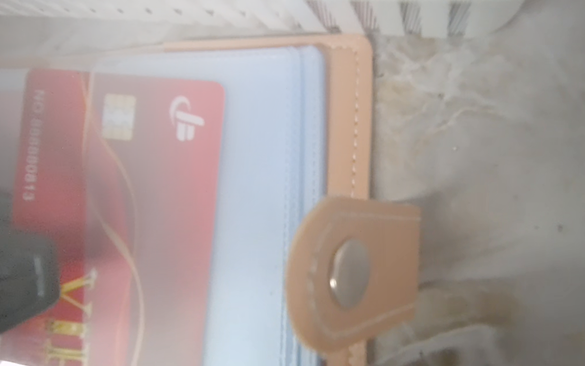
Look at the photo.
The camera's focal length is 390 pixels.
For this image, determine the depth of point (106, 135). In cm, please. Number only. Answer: 11.3
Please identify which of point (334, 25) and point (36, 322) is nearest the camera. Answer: point (334, 25)
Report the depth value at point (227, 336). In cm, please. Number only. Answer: 9.9
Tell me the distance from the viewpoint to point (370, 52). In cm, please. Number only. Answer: 9.6
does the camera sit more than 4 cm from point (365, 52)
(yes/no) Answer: yes
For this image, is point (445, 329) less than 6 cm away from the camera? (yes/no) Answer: no
